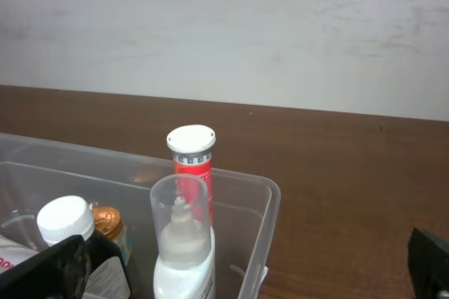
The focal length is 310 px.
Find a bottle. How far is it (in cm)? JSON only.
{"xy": [185, 272], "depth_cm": 16.9}
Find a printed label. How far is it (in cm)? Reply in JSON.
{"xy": [108, 286], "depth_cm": 22.4}
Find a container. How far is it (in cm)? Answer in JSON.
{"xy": [7, 173], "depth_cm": 33.0}
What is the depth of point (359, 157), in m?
0.462
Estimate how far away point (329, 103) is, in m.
0.599
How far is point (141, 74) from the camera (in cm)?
65.1
